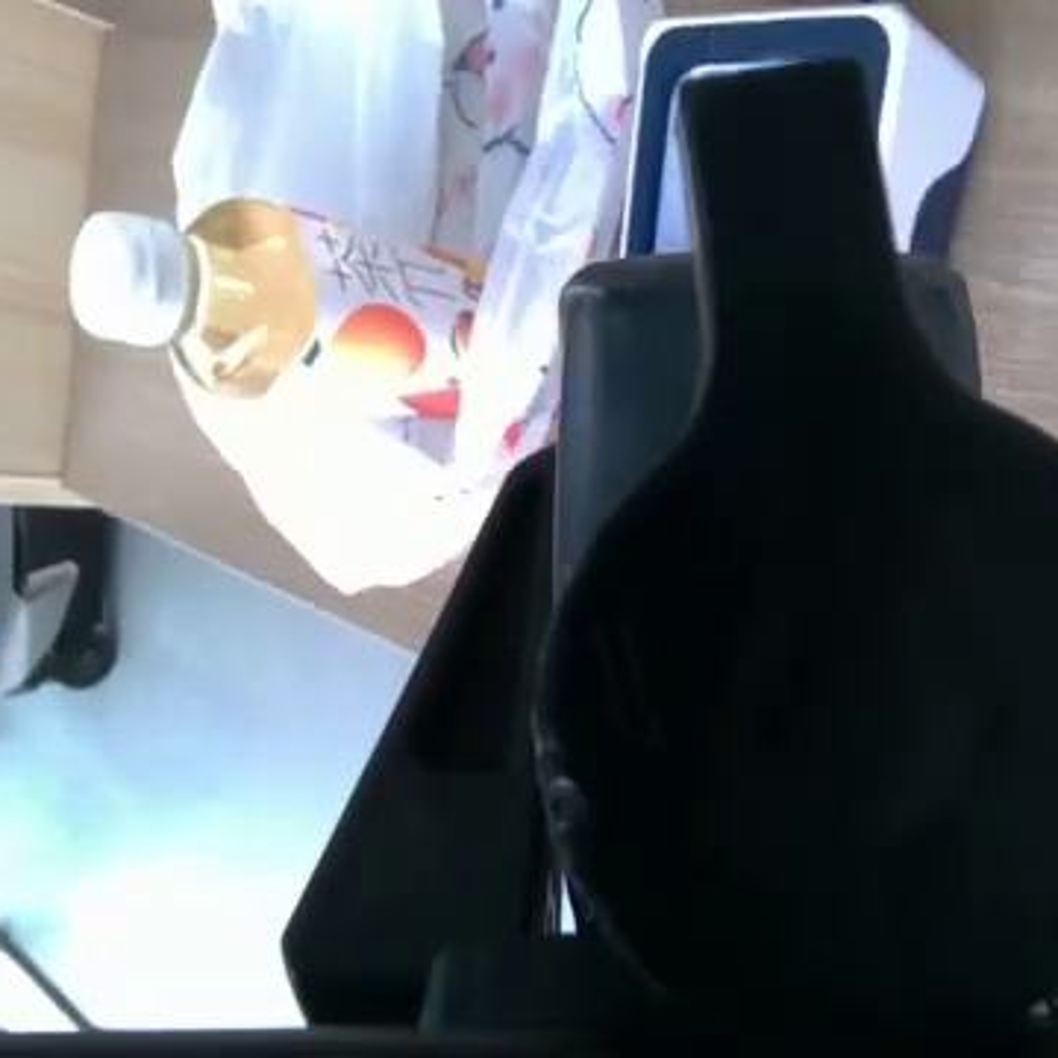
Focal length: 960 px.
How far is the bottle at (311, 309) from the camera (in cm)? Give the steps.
Physical size: about 13.0 cm
Opposite edges: (72, 265), (465, 338)
Size in pixels = sqrt((465 - 72)^2 + (338 - 265)^2) = 400 px
Distance from the camera = focal length * physical size / size in pixels = 960 * 13.0 / 400 = 31.2 cm
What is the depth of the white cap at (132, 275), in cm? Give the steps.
Physical size: about 4.0 cm
Opposite edges: (132, 216), (132, 345)
Size in pixels = 345 - 216 = 129 px
Distance from the camera = focal length * physical size / size in pixels = 960 * 4.0 / 129 = 29.8 cm
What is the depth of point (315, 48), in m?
0.453
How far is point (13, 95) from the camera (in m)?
0.626
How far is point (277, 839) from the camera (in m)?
1.700
